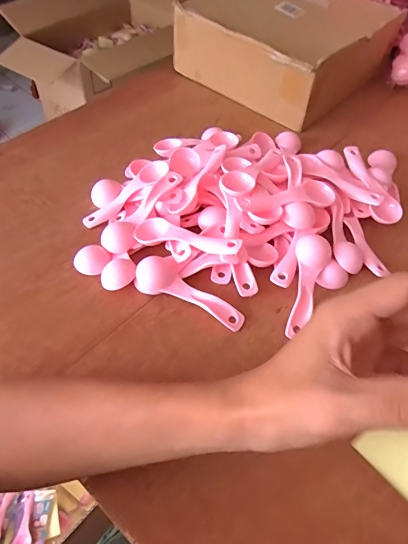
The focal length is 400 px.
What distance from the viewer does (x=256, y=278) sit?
392 mm

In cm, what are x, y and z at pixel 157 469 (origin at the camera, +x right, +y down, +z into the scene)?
(-3.3, 14.1, 28.9)

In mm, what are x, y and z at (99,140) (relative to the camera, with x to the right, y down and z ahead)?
(-145, -183, 558)

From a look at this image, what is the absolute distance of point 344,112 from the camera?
607 mm

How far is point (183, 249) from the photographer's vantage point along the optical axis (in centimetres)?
39.7

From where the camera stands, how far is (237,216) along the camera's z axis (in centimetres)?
40.4

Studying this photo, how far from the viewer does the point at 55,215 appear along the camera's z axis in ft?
1.49

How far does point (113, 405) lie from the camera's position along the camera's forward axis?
0.24 meters

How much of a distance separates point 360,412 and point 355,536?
0.16m

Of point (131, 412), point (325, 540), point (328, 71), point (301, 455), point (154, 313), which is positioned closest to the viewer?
point (131, 412)

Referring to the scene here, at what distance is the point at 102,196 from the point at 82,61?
156.2cm

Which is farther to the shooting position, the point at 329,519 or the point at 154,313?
the point at 154,313

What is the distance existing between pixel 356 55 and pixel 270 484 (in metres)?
0.55

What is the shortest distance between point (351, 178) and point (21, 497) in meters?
0.94

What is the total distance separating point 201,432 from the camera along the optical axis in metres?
0.22

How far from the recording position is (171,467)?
29.0cm

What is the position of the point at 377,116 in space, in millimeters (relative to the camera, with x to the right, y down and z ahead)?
(260, -232, 604)

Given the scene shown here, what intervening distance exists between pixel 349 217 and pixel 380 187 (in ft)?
0.17

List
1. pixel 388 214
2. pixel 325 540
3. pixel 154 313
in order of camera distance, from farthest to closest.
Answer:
pixel 388 214 > pixel 154 313 > pixel 325 540

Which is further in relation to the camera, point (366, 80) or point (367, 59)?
point (366, 80)

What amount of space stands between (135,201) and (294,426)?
33.0 centimetres

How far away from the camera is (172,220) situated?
0.44 metres

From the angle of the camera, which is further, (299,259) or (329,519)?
(299,259)
